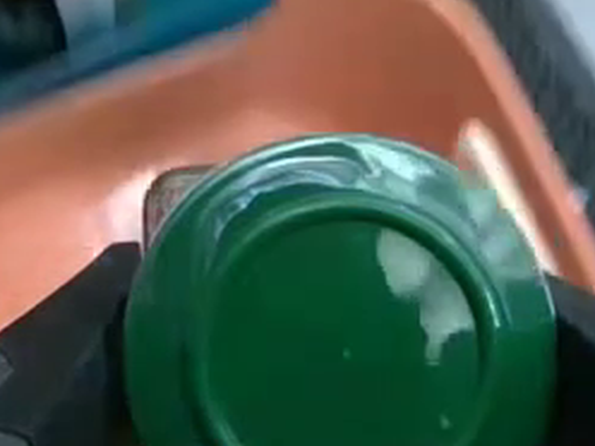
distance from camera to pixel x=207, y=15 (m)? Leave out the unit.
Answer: 0.182
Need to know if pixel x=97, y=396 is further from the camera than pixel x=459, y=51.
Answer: nope
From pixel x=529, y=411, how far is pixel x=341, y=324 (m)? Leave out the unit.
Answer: 0.021
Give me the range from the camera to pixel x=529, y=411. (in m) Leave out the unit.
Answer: 0.082
